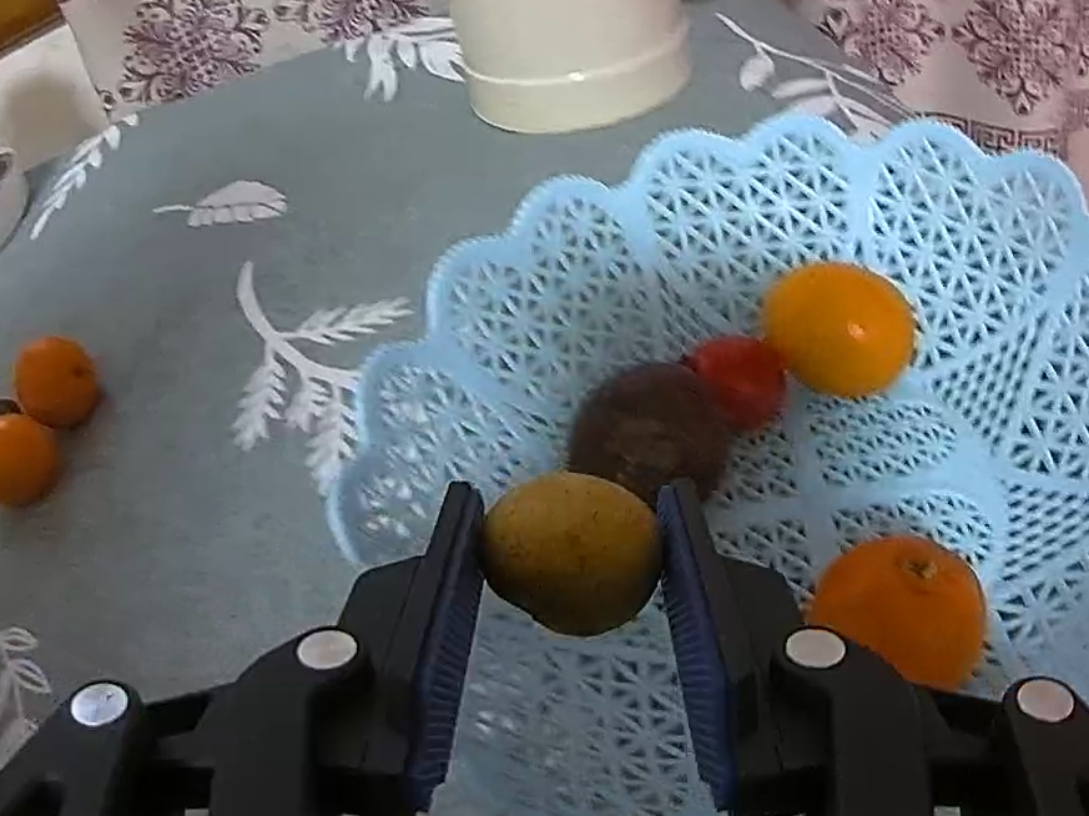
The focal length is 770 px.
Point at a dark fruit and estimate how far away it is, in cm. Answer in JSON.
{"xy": [650, 428], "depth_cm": 18.6}
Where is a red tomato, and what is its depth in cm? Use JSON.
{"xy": [747, 377], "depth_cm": 20.2}
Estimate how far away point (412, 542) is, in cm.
16.2
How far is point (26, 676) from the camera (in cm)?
18.6
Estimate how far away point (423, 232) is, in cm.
32.3
